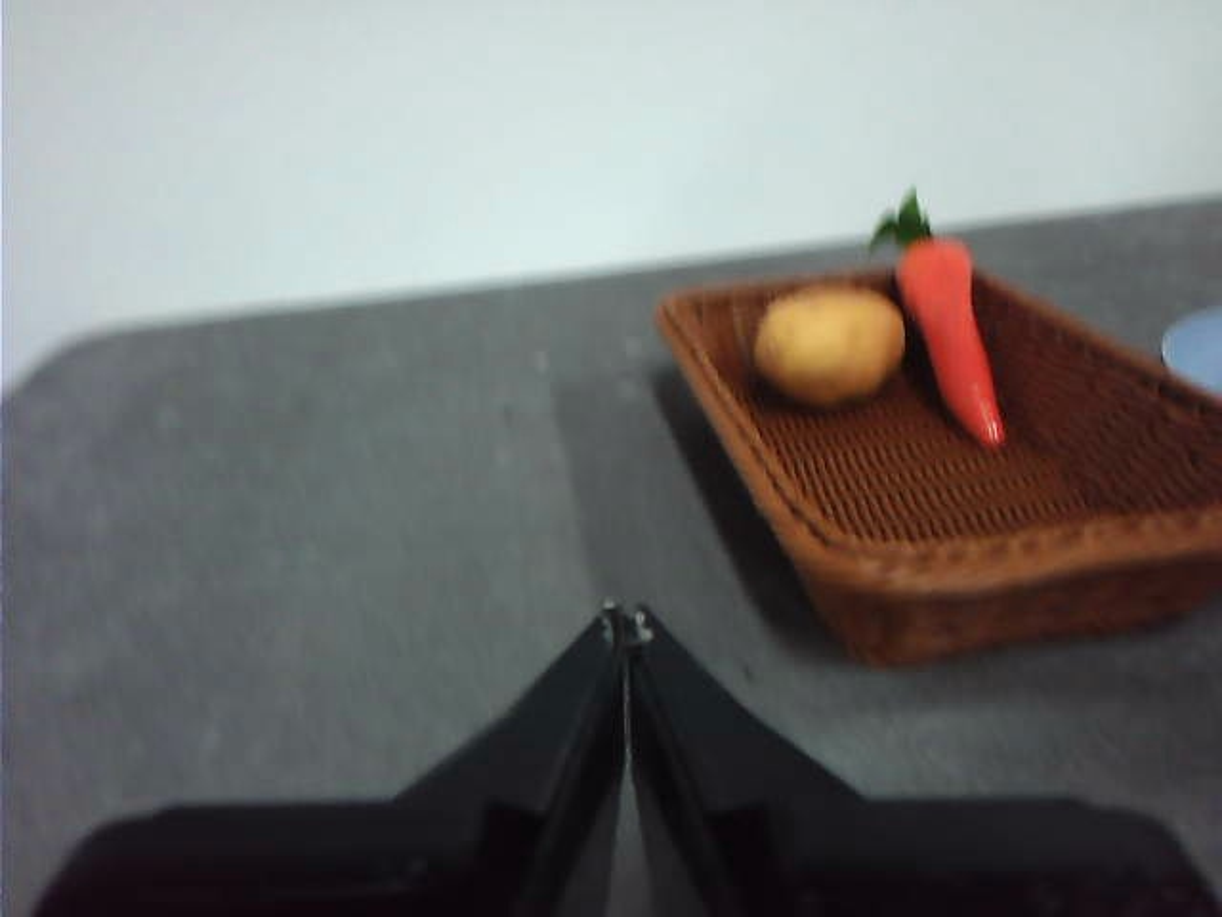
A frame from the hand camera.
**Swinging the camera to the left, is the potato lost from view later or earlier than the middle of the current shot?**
Earlier

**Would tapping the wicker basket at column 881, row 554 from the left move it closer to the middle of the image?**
No

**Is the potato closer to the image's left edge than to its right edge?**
No

